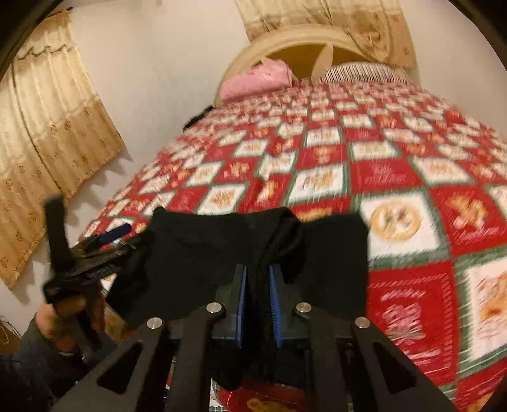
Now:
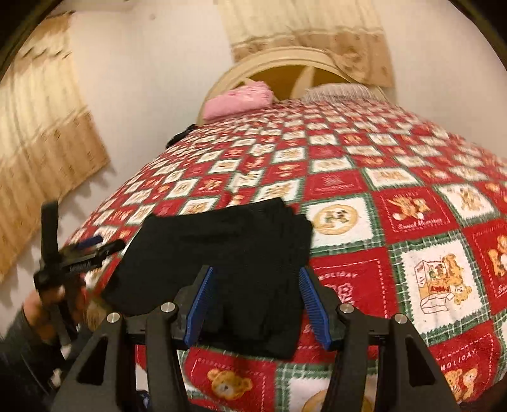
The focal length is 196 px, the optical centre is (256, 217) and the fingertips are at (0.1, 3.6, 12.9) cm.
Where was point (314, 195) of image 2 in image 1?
[365, 186]
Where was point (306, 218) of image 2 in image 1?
[361, 218]
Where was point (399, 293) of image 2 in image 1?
[462, 317]
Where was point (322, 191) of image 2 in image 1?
[374, 182]
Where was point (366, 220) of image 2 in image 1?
[429, 224]
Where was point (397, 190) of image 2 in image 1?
[452, 188]
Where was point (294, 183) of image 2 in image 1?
[337, 170]
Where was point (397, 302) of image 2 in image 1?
[460, 326]
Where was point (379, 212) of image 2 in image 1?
[441, 215]
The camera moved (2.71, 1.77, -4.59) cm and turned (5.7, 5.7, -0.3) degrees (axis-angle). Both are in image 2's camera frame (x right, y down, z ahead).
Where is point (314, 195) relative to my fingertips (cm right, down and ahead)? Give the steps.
In image 1: (365, 186)
Lens distortion: too large to triangulate
Depth by eye ≈ 27.0 cm
Right of the camera ≈ 8.3 cm
Down from the camera ≈ -3.3 cm
Offset = (right, down, depth) - fingertips = (8.3, -3.3, 27.0) - (0.1, 3.6, 12.9) = (8.2, -6.9, 14.1) cm
If I closed now, would that point be between the fingertips? no
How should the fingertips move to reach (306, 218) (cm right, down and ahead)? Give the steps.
In image 1: (361, 218)
Lens distortion: too large to triangulate
Depth by eye ≈ 21.4 cm
Right of the camera = (x - centre x) · depth / focal length = (306 - 256) · 21.4 / 196 = 5.5 cm
Down from the camera = (y - centre y) · depth / focal length = (218 - 217) · 21.4 / 196 = 0.1 cm
Offset = (right, down, depth) - fingertips = (5.5, 0.1, 21.4) - (0.1, 3.6, 12.9) = (5.4, -3.5, 8.5) cm
If I closed now, would that point be between the fingertips? no
